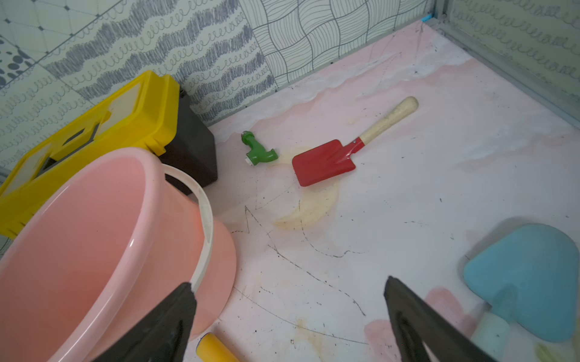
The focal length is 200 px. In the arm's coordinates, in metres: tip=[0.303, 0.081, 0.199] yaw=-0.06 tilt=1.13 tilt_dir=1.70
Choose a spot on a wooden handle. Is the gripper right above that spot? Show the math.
Wooden handle: pixel (407, 106)
Spot straight below the gripper: (348, 318)
Offset right in the picture ≈ 0.132 m
Offset up in the picture ≈ 0.235 m
Picture right, in the arm's axes = (cos(yaw), sin(yaw)) = (cos(-0.06), sin(-0.06)) = (0.998, -0.060)
Picture up, in the arm's axes = (-sin(yaw), cos(yaw)) = (0.060, 0.998)
Move = offset right × picture right + offset up × picture up = 0.132 × (0.998, -0.060) + 0.235 × (0.060, 0.998) = (0.146, 0.227) m
Goal = tip + move = (0.303, 0.081) + (0.146, 0.227) = (0.449, 0.308) m
Distance to move = √(0.146² + 0.227²) = 0.270 m
Lined up (within 0.02 m)? 0.270 ≥ 0.02, so no
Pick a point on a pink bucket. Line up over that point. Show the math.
Pink bucket: pixel (115, 240)
Spot straight below the gripper: (348, 318)
Offset right in the picture ≈ -0.301 m
Offset up in the picture ≈ 0.087 m
Picture right, in the arm's axes = (cos(yaw), sin(yaw)) = (cos(-0.06), sin(-0.06)) = (0.998, -0.060)
Picture up, in the arm's axes = (-sin(yaw), cos(yaw)) = (0.060, 0.998)
Move = offset right × picture right + offset up × picture up = -0.301 × (0.998, -0.060) + 0.087 × (0.060, 0.998) = (-0.295, 0.105) m
Goal = tip + move = (0.303, 0.081) + (-0.295, 0.105) = (0.008, 0.186) m
Distance to move = √((-0.295)² + 0.105²) = 0.313 m
Lined up before moving (within 0.02 m)? 0.313 ≥ 0.02, so no
